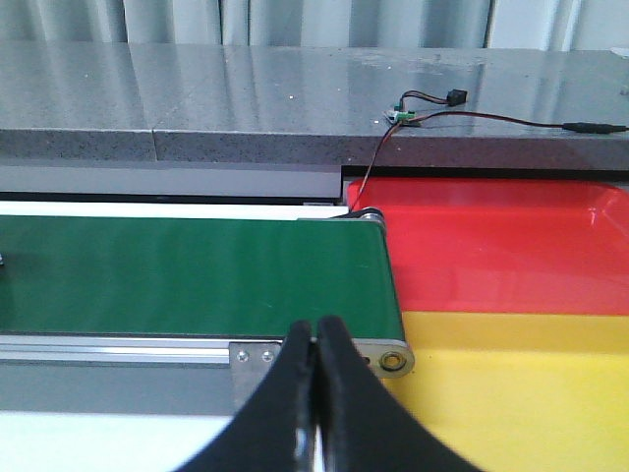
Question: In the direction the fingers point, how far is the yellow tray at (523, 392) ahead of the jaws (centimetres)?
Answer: about 18.1 centimetres

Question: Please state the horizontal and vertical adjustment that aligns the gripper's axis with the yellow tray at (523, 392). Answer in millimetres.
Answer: 149 millimetres to the right, 162 millimetres down

